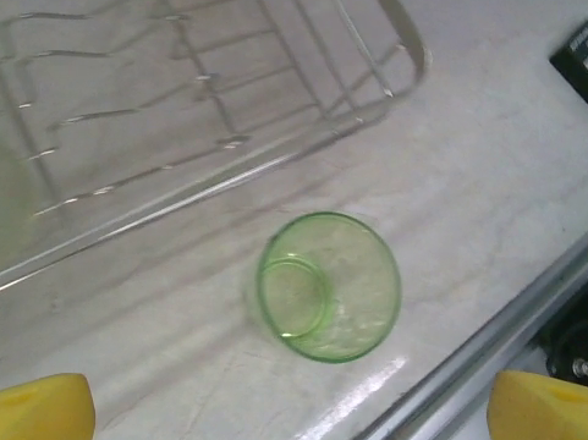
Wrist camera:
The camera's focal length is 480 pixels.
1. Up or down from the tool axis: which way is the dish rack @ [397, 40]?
It's up in the gripper's frame.
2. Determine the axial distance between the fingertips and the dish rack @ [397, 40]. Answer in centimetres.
Close to 33.7 centimetres.
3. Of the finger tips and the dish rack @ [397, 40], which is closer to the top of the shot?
The dish rack @ [397, 40] is closer to the top edge than the finger tips.
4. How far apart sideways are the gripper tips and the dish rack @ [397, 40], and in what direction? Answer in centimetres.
From here, 8.9 centimetres to the right.
